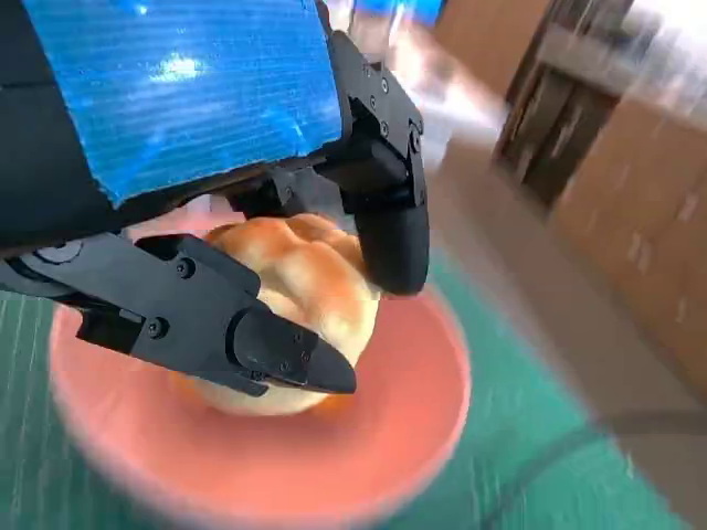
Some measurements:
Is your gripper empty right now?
No, there is something between your gripper's fingers.

Along the optical axis, what's the offset from the spot at pixel (402, 370) to the spot at pixel (450, 91)?
Roughly 69.9 cm.

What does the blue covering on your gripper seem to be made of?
It seems to be made of shiny plastic tape or film.

Estimate the real-world distance between the spot at pixel (45, 342) and the pink bowl at (420, 409).
They're about 23.1 cm apart.

What distance is the pink bowl at (420, 409) from the camera at?
Depth: 22.3 cm.

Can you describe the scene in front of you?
Your black gripper, with a shiny blue covering on part of it, is around a golden-brown bread bun over a pinkish-orange bowl. The bowl is on a green surface. The background is blurry, with brown cabinet-like fronts on the right.

